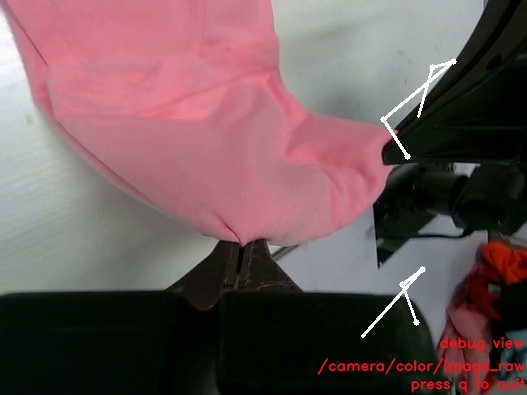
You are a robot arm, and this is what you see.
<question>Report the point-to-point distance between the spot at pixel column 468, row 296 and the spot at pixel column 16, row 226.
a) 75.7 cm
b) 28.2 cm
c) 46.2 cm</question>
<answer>a)</answer>
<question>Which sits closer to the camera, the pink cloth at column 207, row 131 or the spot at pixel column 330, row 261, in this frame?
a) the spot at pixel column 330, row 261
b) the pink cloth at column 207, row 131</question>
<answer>b)</answer>
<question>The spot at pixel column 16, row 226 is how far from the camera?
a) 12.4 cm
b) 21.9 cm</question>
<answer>b)</answer>
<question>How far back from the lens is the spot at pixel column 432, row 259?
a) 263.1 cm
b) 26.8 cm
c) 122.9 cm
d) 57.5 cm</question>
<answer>d)</answer>
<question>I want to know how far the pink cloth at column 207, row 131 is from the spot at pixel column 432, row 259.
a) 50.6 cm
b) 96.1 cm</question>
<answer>a)</answer>
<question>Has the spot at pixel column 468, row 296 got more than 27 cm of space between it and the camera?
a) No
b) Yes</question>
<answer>b)</answer>
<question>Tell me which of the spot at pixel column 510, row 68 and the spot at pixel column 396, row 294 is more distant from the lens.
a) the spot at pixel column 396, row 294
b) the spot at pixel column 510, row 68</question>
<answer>a)</answer>
